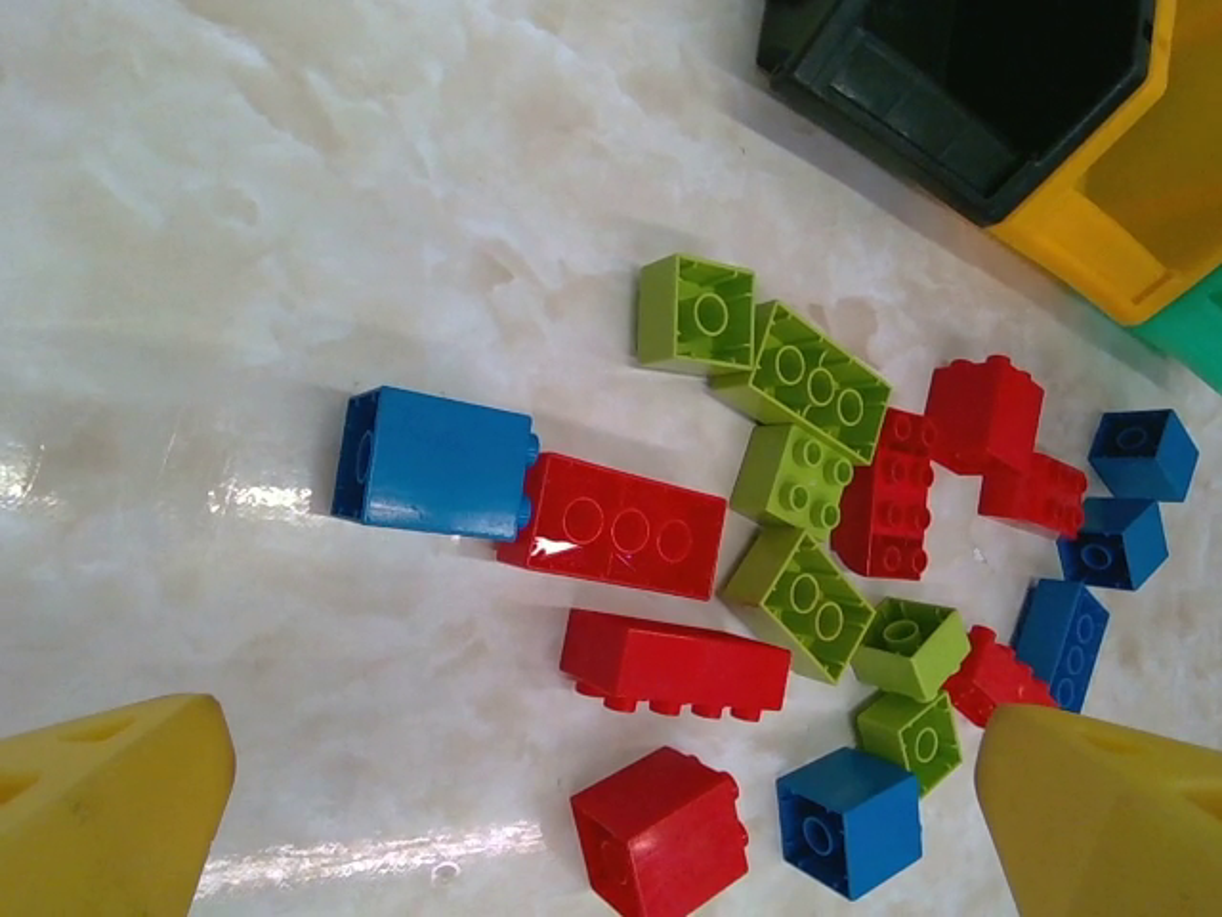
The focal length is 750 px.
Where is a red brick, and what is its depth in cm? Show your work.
Position in the image: (615, 526)
Endpoints: (602, 582), (629, 474)
Apparent size = sqrt((629 - 602)^2 + (582 - 474)^2) = 111 px
True size: about 3.1 cm
Distance = focal length * true size / apparent size = 750 * 3.1 / 111 = 20.9 cm
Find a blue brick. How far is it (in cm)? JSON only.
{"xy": [436, 463], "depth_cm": 17.4}
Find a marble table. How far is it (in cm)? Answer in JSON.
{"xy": [287, 230], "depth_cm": 18.8}
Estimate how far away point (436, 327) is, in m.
0.208
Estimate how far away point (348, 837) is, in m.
0.195
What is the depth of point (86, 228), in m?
0.166
